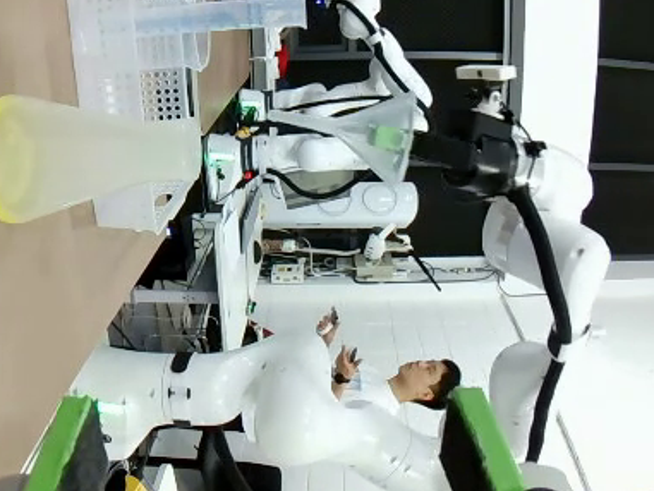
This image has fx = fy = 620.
**What's the distance from my viewpoint to the surface at [249, 229], in metres? Tell me briefly.**
It's roughly 2.59 m from the lens.

**Need depth of the surface at [610, 157] from the camera. (in metres) Tell me briefly.**
I'd say 4.75 m.

**Say how much deeper the surface at [345, 325] sits than the surface at [483, 165]. (in metres) Tell me briefly.**
Estimated 3.93 m.

**what is distance between the surface at [308, 363] and the surface at [610, 157]
(in metres) Tell me briefly.**
roughly 4.59 m

**Give the depth of the surface at [479, 361] relative to the camera. (in metres) Tell me briefly.**
4.22 m or so.

**Estimate the distance between the camera and the surface at [45, 119]. (in metres) Tell me briefly.**
Close to 0.42 m.

**Give me the depth of the surface at [308, 363]. (in metres) Tell me briefly.**
Somewhere near 0.92 m.

**Roughly how far is the surface at [249, 229] from the surface at [345, 325] in the actual scene, in metres? Tell me briefly.**
approx 2.17 m

